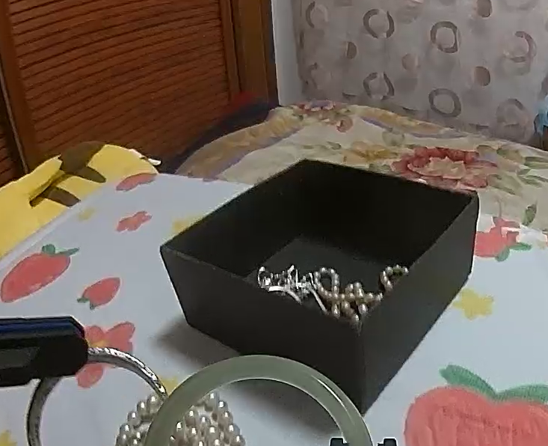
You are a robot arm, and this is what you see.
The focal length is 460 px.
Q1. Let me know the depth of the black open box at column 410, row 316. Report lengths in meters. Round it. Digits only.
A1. 0.20

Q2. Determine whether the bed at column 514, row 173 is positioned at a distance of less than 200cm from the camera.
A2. yes

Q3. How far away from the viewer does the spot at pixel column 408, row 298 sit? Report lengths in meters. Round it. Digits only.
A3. 0.20

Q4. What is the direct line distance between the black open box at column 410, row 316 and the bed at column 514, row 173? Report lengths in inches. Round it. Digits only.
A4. 41

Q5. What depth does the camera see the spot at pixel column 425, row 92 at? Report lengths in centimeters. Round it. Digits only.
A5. 204

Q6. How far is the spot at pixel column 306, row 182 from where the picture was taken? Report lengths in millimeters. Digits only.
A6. 320

